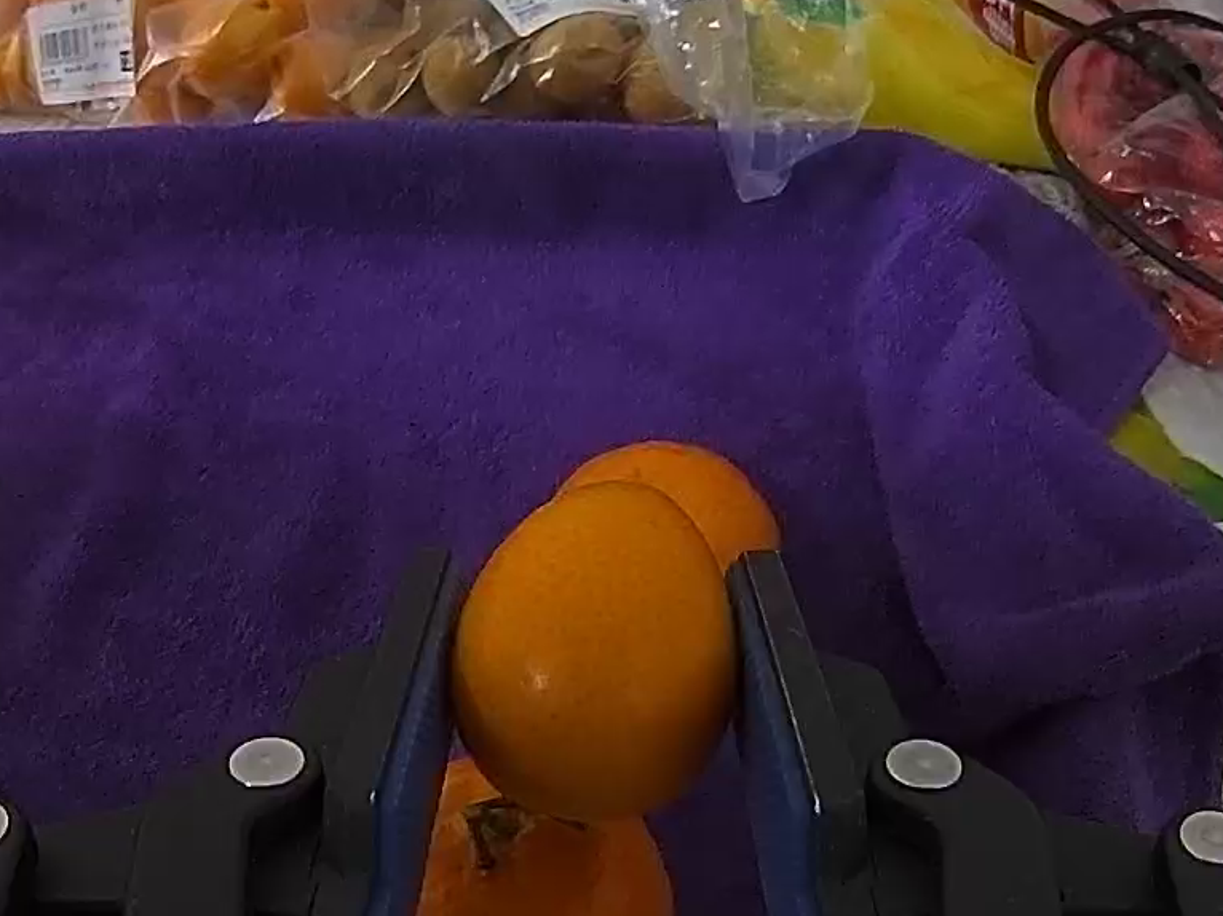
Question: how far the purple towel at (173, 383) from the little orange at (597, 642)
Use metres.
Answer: 0.162 m

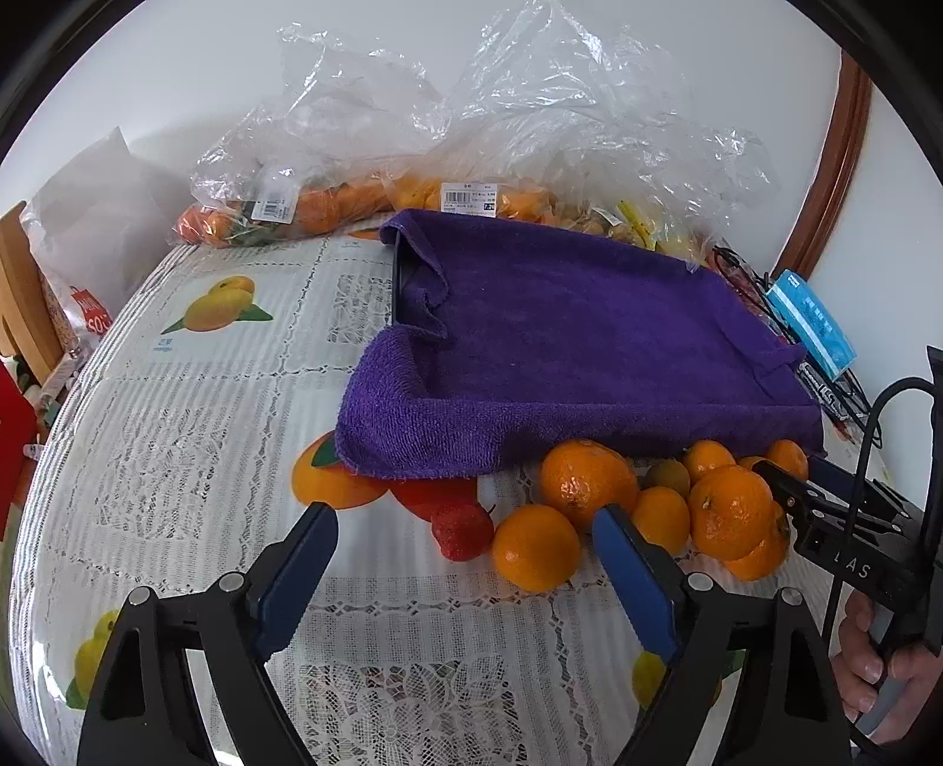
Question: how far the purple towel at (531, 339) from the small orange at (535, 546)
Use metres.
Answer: 0.141 m

